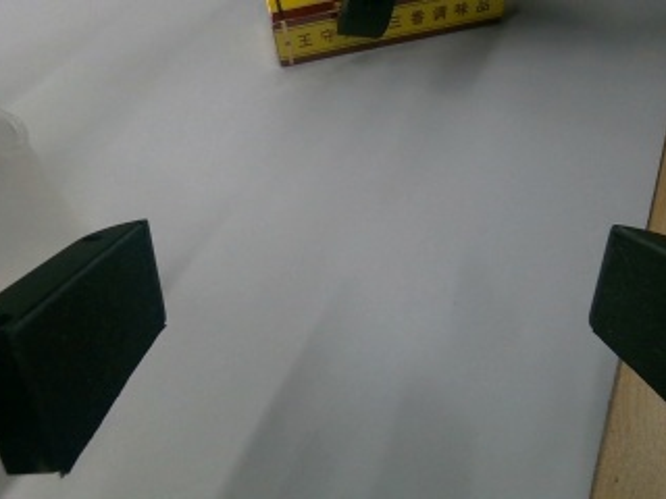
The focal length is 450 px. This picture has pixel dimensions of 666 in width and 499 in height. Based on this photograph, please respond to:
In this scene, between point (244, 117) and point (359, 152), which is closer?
point (359, 152)

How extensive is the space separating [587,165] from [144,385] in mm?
183

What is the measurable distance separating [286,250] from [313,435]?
0.067 meters

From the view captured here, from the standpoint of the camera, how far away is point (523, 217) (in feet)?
0.547

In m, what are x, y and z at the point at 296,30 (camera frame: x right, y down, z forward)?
(-0.018, -0.111, 0.228)

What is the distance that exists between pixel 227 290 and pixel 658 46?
23.8 cm

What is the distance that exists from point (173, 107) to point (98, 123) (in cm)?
3.8

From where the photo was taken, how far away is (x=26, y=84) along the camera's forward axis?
257 millimetres

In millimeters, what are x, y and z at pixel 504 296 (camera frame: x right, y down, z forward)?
(57, 16, 148)

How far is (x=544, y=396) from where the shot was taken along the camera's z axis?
0.128 meters

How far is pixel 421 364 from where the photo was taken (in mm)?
137

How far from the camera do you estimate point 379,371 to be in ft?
0.452

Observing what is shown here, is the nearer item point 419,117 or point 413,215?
point 413,215

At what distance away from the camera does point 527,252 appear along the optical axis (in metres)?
0.157

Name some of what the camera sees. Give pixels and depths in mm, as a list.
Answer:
- box (404, 25): 237 mm

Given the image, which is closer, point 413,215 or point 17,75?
point 413,215

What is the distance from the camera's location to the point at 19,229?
0.189 metres

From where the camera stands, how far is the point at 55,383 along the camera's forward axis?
6.3cm
